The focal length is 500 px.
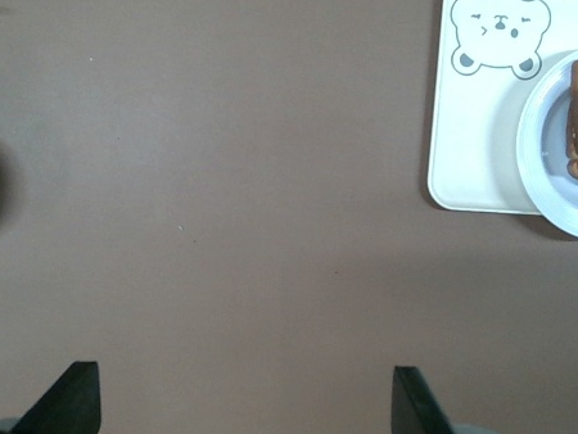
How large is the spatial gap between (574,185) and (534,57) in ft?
0.52

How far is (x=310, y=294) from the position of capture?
594mm

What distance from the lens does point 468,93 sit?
57.1 cm

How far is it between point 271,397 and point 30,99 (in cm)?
45.0

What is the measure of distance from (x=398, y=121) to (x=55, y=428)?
51.5cm

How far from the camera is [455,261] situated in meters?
0.59

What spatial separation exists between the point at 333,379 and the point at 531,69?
0.43m

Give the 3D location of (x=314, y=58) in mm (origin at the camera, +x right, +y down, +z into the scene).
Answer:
(28, -180, 562)

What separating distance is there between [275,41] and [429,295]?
347mm

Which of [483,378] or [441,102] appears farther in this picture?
[483,378]

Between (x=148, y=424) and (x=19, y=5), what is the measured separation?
512 millimetres

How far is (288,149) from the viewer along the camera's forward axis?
573 mm

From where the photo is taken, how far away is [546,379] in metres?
0.61

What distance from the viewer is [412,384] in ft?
0.45

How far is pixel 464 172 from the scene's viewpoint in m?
0.58

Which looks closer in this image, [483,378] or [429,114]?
[429,114]

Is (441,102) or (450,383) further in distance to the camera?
(450,383)

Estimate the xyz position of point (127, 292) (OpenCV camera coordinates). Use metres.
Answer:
(-0.191, 0.089, 0.587)

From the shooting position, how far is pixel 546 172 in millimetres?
572

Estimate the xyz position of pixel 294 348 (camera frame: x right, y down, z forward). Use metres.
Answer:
(0.007, 0.158, 0.601)

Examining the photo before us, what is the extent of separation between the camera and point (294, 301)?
59.5cm
